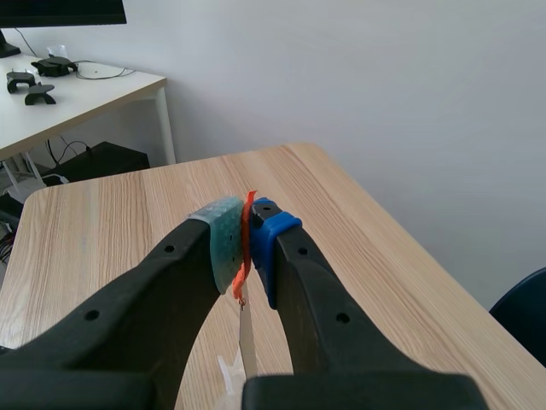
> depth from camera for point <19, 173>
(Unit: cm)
102.9 centimeters
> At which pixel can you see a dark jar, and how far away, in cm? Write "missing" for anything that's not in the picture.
missing
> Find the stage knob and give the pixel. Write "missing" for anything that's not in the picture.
missing
